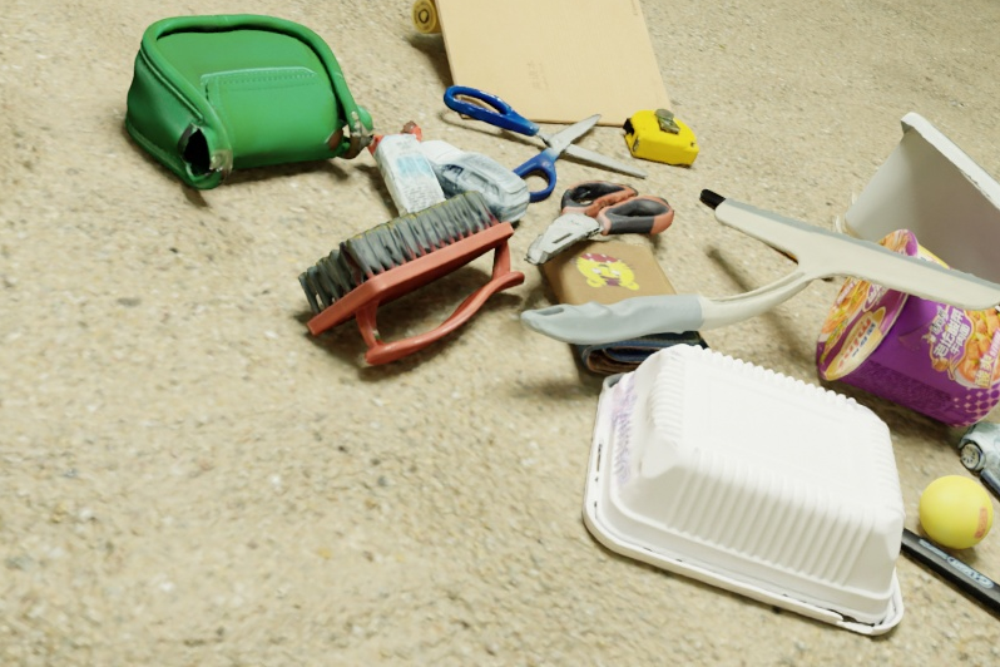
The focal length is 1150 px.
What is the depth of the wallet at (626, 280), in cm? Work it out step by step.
Edge pixels: (578, 243), (633, 370)
True size parallel to the image plane ≈ 8.7 cm
Size in the image = √((633 − 578)² + (370 − 243)²) = 138 px
Depth = focal length × true size / size in the image = 1150 × 8.7 / 138 = 72.5 cm
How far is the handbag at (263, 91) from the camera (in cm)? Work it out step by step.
Edge pixels: (125, 116), (371, 116)
True size parallel to the image plane ≈ 15.6 cm
Size in the image = 371 − 125 = 246 px
Depth = focal length × true size / size in the image = 1150 × 15.6 / 246 = 72.9 cm
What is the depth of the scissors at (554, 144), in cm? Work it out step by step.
Edge pixels: (443, 94), (645, 176)
True size parallel to the image plane ≈ 16.6 cm
Size in the image = √((645 − 443)² + (176 − 94)²) = 218 px
Depth = focal length × true size / size in the image = 1150 × 16.6 / 218 = 87.6 cm
